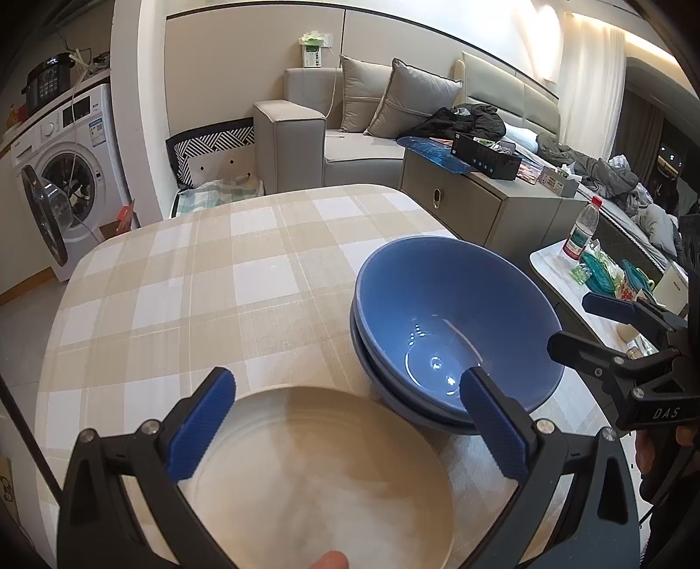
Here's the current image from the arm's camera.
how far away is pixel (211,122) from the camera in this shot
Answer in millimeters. I'd estimate 1183 mm.
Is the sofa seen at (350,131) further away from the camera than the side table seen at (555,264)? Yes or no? Yes.
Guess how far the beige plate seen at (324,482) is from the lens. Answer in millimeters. That's 166 mm.
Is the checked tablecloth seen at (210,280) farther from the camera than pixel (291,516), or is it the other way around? The checked tablecloth seen at (210,280), by depth.
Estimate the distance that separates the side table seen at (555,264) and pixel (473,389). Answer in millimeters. Around 720 mm, point to point.
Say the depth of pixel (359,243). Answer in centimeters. I'd estimate 39.0 cm.
